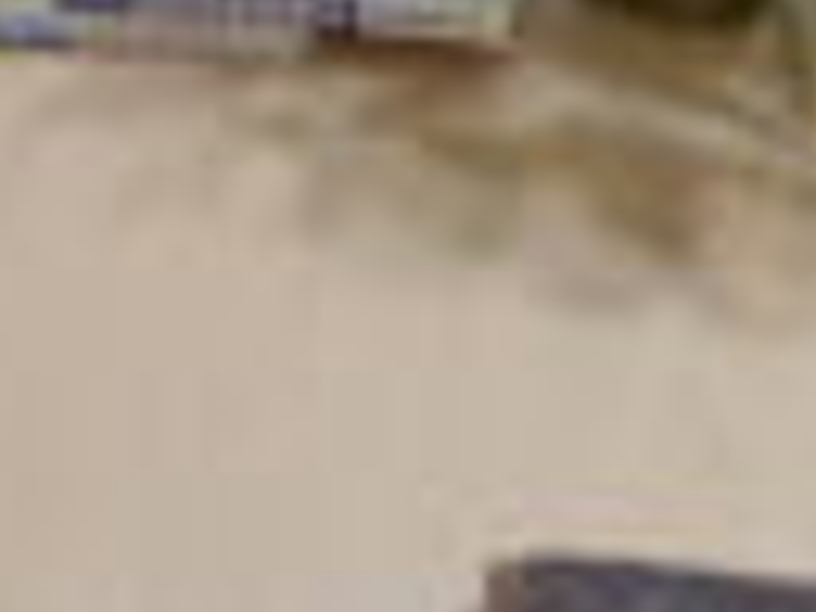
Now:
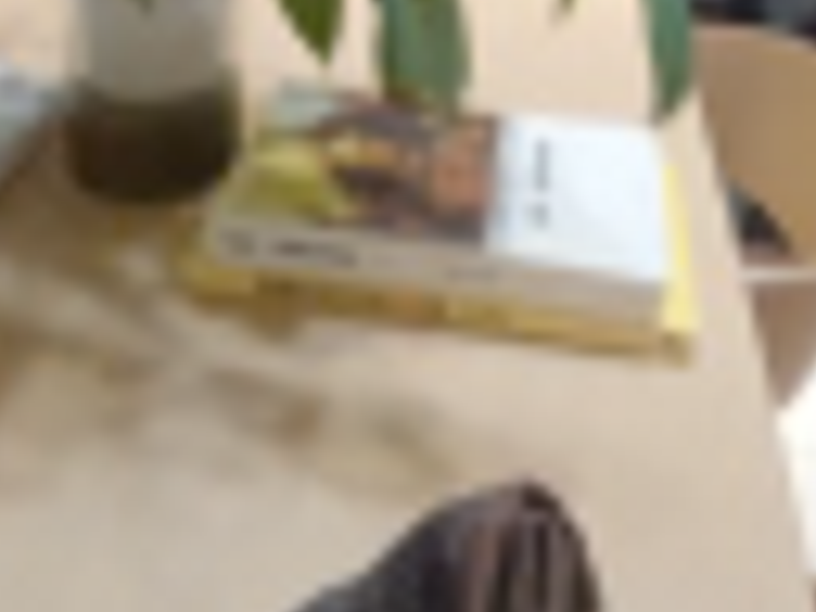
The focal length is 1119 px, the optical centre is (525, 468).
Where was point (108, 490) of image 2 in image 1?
out of view
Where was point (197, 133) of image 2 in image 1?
out of view
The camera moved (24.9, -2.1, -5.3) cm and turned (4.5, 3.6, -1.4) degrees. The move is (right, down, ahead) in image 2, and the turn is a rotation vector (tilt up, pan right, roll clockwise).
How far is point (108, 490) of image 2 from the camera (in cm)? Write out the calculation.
Match in image 1: out of view, so can't triangulate
Estimated depth ≈ 39.4 cm
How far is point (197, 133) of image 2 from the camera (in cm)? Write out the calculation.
Match in image 1: out of view, so can't triangulate
Estimated depth ≈ 53.9 cm
